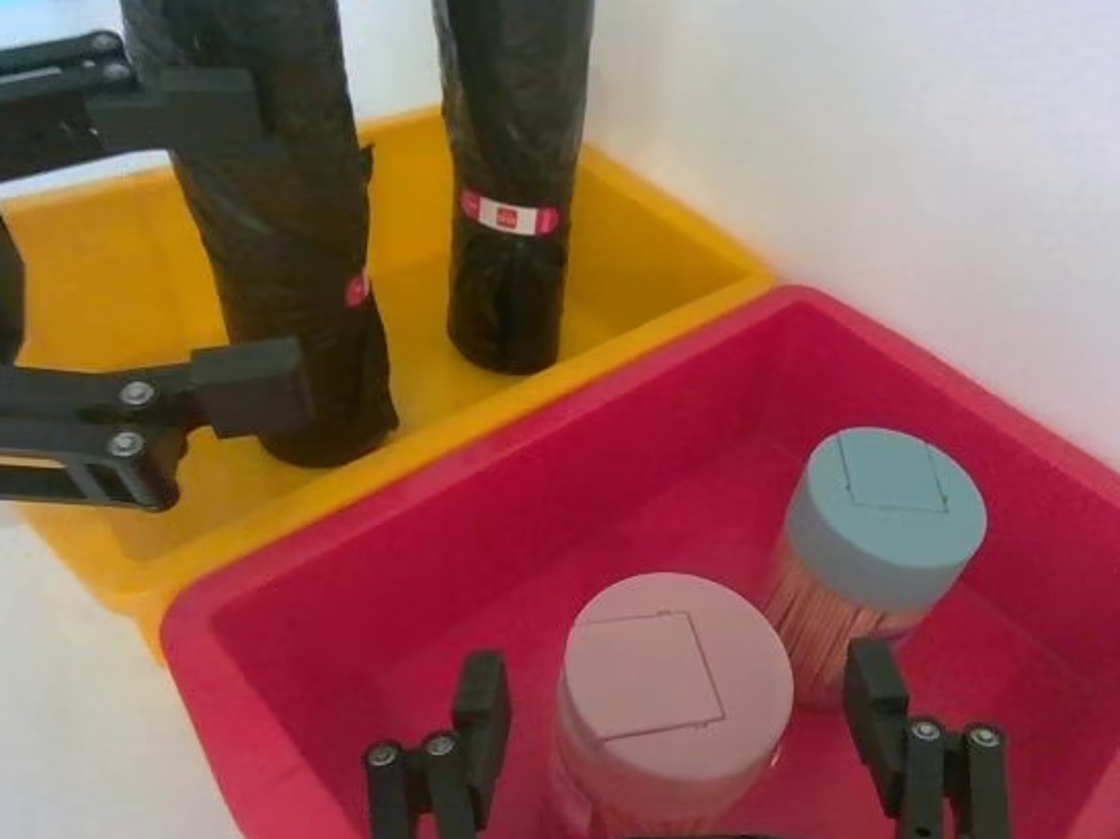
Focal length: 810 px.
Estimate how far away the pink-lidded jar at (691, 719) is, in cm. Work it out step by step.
Real size ≈ 4.5 cm
Edge pixels: (559, 705), (785, 730)
Size in the image = √((785 − 559)² + (730 − 705)²) = 227 px
Depth = focal length × real size / size in the image = 810 × 4.5 / 227 = 16.1 cm
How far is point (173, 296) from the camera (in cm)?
30.3
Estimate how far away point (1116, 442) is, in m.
0.253
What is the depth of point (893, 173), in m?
0.262
